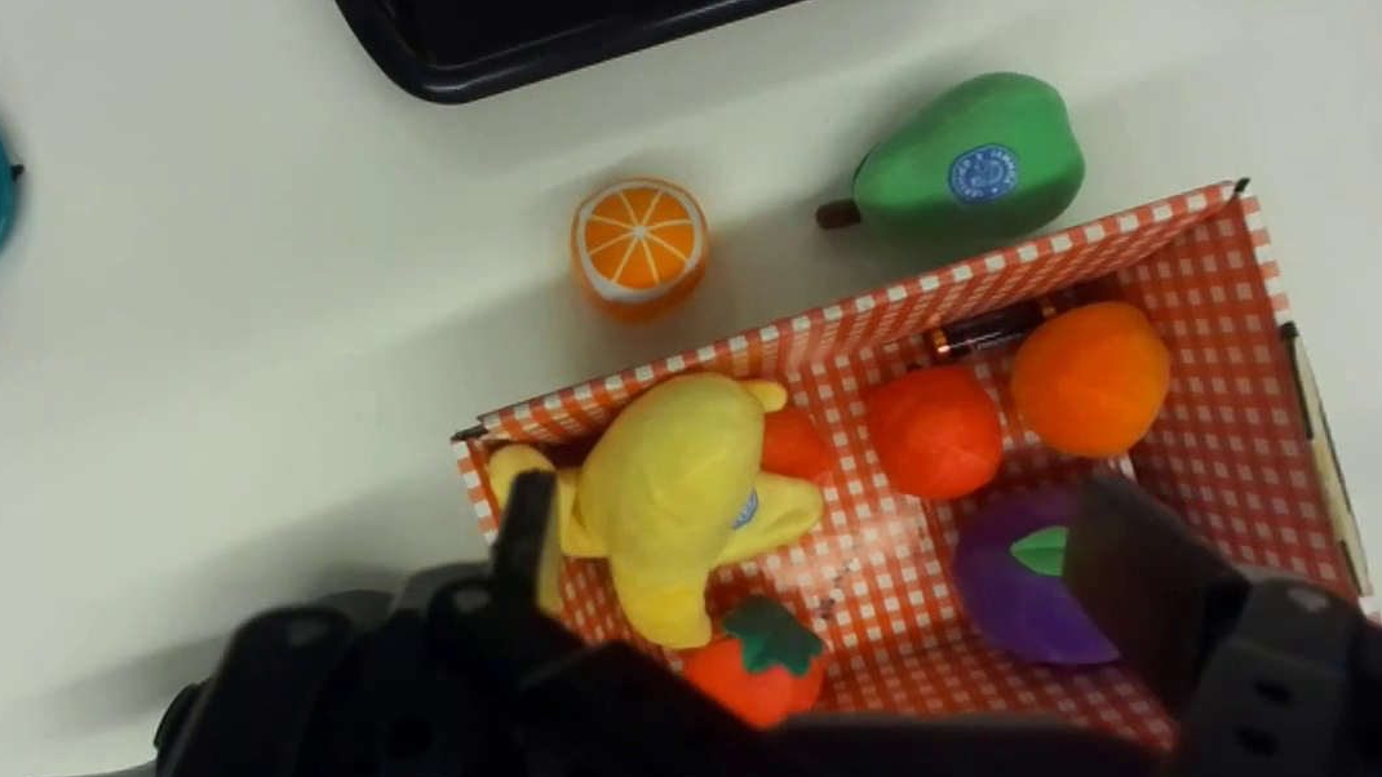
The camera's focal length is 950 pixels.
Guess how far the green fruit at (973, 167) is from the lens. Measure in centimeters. It's about 33.9 centimeters away.
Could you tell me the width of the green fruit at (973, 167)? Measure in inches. 2.9 inches or so.
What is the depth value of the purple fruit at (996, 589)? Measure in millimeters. That's 347 millimeters.
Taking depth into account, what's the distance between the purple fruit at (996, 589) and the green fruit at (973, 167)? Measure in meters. Approximately 0.154 meters.
